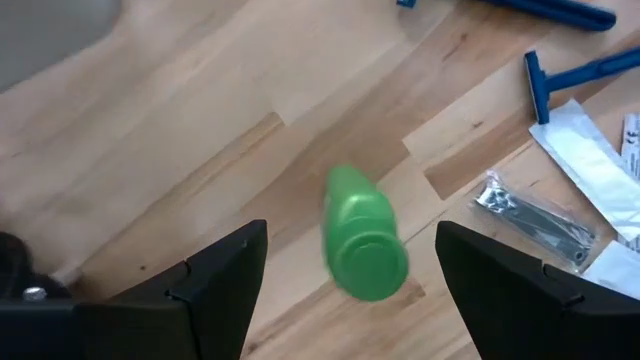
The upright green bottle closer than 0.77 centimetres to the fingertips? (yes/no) No.
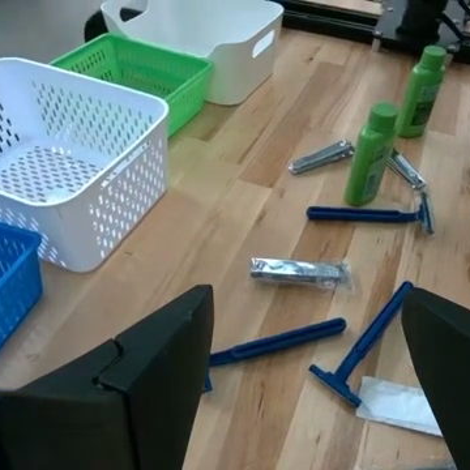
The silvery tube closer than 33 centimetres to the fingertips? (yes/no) Yes.
